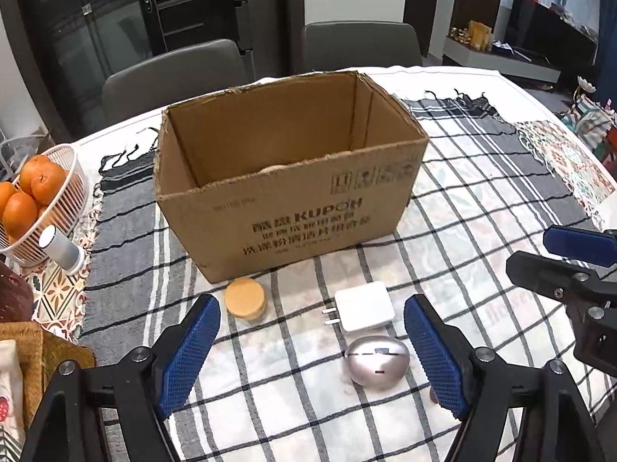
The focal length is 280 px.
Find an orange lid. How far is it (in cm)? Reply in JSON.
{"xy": [245, 298], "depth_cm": 25.6}
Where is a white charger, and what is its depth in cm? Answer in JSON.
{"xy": [364, 307], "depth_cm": 26.6}
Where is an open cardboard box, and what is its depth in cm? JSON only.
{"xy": [297, 205], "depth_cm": 23.6}
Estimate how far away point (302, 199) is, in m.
0.231
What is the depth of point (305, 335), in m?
0.271
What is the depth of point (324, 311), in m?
0.285
